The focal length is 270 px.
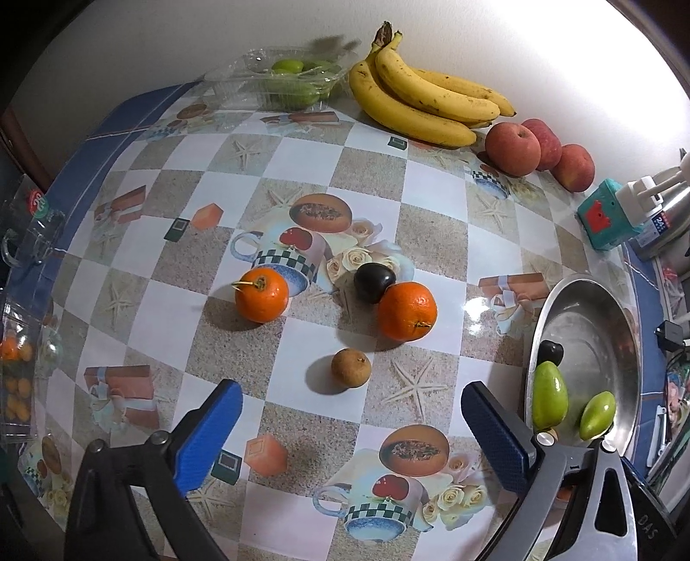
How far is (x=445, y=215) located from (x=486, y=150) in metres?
0.14

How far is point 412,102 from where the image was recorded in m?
0.23

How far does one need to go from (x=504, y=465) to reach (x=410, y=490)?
0.12 meters

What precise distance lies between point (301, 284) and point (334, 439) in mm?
114

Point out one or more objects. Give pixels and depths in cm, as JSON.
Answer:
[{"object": "dark cherry", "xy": [374, 283], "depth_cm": 17.8}]

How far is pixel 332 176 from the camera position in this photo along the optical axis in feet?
0.74

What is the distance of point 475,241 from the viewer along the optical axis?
21.9 cm

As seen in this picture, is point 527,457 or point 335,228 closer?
point 527,457

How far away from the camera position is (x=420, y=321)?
0.16 meters

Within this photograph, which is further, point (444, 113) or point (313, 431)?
point (444, 113)

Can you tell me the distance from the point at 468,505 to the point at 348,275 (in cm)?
21.2

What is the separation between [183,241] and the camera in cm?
19.6

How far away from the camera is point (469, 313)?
19.9 centimetres

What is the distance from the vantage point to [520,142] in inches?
8.54

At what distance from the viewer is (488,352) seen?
191 millimetres

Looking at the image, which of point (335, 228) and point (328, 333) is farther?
point (335, 228)

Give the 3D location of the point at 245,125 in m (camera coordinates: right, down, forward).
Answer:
(-0.124, -0.213, 0.246)

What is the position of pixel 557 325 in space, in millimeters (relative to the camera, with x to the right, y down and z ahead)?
(208, 22, 203)
